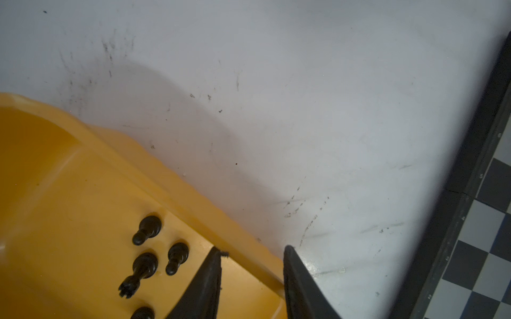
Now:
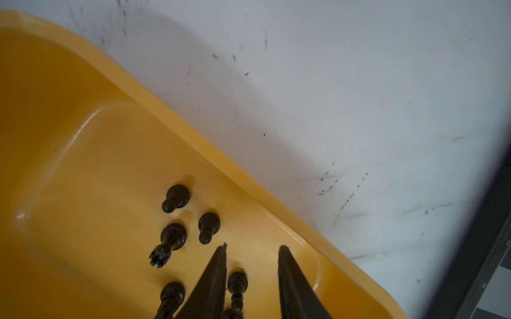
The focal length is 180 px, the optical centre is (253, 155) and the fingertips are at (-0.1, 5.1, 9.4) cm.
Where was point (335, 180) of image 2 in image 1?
[300, 203]
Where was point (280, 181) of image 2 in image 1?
[250, 205]
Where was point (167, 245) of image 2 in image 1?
[137, 276]
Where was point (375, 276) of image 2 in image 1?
[339, 290]
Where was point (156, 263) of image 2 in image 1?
[125, 294]
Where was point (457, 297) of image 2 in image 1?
[408, 308]
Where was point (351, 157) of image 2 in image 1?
[313, 183]
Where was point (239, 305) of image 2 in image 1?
out of view
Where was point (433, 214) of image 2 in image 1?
[388, 232]
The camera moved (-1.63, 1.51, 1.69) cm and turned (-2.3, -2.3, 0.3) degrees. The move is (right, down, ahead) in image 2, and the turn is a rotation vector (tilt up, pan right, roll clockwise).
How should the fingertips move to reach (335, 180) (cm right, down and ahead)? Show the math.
In image 1: (300, 203)
Lens distortion: small
Corrected for the turn = (300, 203) rotated by (2.3, 2.3, -0.3) degrees = (308, 196)
Shift in x = 308 − 335 = -27 px
Pixels from centre = 308 − 253 = 55 px
Depth = (focal length × move right − pixels from centre × move ahead) ÷ shift = (180 × (-1.63) − 55 × 1.69) ÷ (-27) = (-293.4 − 92.95) ÷ (-27) = -386.35 ÷ (-27) = 14.3 cm
Right of the camera = (x − centre x) × depth ÷ focal length = (335 − 253) × 14.3 ÷ 180 = 6.5 cm
Down from the camera = (y − centre y) × depth ÷ focal length = (180 − 155) × 14.3 ÷ 180 = 2.0 cm
Offset = (right, down, depth) − fingertips = (6.5, 2.0, 14.3) − (-0.1, 5.1, 9.4) = (6.6, -3.1, 4.9) cm
If I closed now, would that point be between the fingertips? no
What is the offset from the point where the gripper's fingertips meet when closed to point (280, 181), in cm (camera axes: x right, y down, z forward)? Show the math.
In image 1: (250, 205)
Lens distortion: small
Corrected for the turn = (250, 205) rotated by (2.3, 2.3, -0.3) degrees = (257, 197)
Shift in x = 257 − 280 = -23 px
Pixels from centre = 257 − 253 = 4 px
Depth = (focal length × move right − pixels from centre × move ahead) ÷ shift = (180 × (-1.63) − 4 × 1.69) ÷ (-23) = (-293.4 − 6.76) ÷ (-23) = -300.16 ÷ (-23) = 13.1 cm
Right of the camera = (x − centre x) × depth ÷ focal length = (280 − 253) × 13.1 ÷ 180 = 2.0 cm
Down from the camera = (y − centre y) × depth ÷ focal length = (181 − 155) × 13.1 ÷ 180 = 1.9 cm
Offset = (right, down, depth) − fingertips = (2.0, 1.9, 13.1) − (-0.1, 5.1, 9.4) = (2.1, -3.2, 3.7) cm
If I closed now, would that point be between the fingertips? no
